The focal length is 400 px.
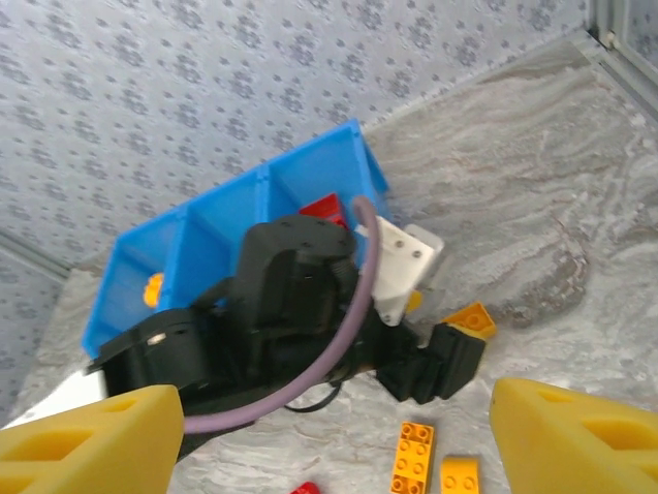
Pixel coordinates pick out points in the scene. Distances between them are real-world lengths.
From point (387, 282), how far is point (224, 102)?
518mm

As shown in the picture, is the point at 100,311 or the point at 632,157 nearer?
the point at 632,157

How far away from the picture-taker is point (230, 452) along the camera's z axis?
48.7 centimetres

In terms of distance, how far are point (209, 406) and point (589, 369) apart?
13.12 inches

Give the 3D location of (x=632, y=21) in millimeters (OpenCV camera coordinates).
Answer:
(425, -316, 559)

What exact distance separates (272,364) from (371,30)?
54.7 centimetres

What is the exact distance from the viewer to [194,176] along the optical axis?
2.634 ft

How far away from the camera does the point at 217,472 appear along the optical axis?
481mm

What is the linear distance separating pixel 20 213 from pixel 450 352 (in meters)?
0.936

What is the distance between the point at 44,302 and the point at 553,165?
106.0 centimetres

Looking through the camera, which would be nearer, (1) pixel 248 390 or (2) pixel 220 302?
(1) pixel 248 390

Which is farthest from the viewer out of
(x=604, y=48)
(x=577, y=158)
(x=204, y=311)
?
(x=604, y=48)

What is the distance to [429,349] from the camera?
0.321 metres

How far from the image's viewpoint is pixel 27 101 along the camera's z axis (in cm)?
66.2

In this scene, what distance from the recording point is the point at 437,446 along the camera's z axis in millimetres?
386

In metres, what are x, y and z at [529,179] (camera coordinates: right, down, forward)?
(0.251, -0.085, 0.501)

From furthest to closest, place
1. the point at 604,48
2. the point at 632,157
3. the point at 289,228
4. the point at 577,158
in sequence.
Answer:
the point at 604,48 → the point at 577,158 → the point at 632,157 → the point at 289,228

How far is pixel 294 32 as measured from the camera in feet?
1.989

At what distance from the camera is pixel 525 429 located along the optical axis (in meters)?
0.079

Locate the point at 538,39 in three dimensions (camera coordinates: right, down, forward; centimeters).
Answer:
(33.3, -32.9, 63.3)

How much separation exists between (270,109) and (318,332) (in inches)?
21.34

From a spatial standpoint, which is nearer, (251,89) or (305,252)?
(305,252)

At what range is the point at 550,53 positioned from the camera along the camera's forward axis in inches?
23.82
